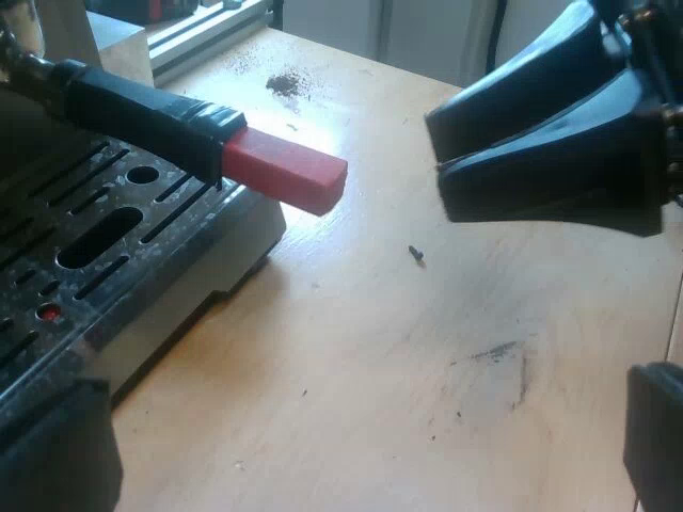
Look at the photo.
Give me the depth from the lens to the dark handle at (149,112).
About 258 mm
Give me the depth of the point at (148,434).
About 328 mm
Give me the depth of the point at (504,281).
About 438 mm
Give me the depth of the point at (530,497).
About 323 mm
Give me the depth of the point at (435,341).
About 392 mm
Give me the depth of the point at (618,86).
About 216 mm
